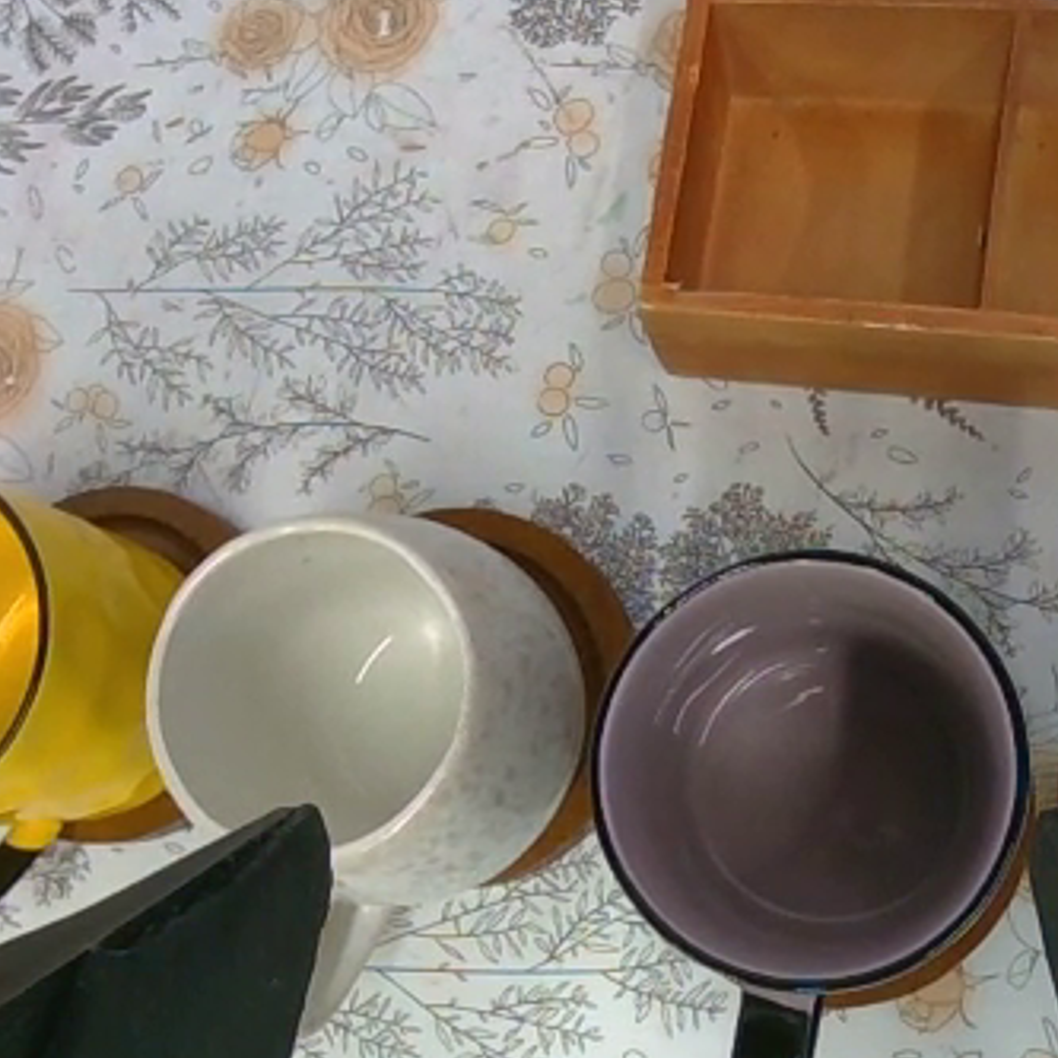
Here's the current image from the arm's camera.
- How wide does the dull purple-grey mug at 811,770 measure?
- 8.5 cm
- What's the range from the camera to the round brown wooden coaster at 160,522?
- 37.5 cm
